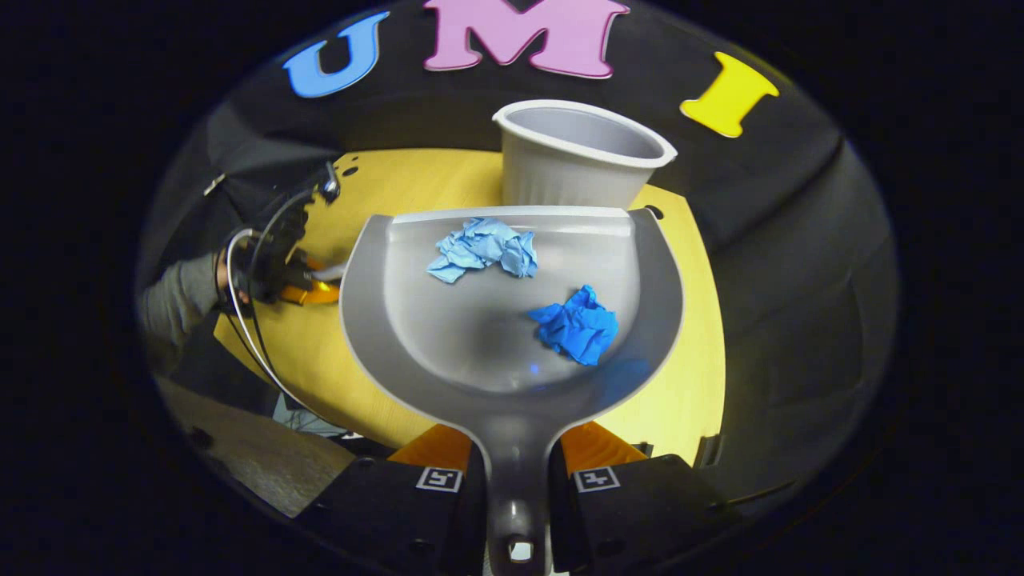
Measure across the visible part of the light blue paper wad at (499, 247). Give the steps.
Real size ~ 6.6 cm
Edge pixels: (439, 252), (533, 245)
Size in pixels = sqrt((533 - 439)**2 + (252 - 245)**2) = 94 px
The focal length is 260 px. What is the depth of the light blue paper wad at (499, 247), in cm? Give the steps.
Distance = focal length * real size / size in pixels = 260 * 6.6 / 94 = 18.3 cm
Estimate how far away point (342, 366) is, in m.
0.26
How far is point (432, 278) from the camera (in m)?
0.17
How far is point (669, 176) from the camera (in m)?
0.45
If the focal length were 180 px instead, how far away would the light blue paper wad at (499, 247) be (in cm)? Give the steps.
Distance = focal length * real size / size in pixels = 180 * 6.6 / 94 = 12.6 cm
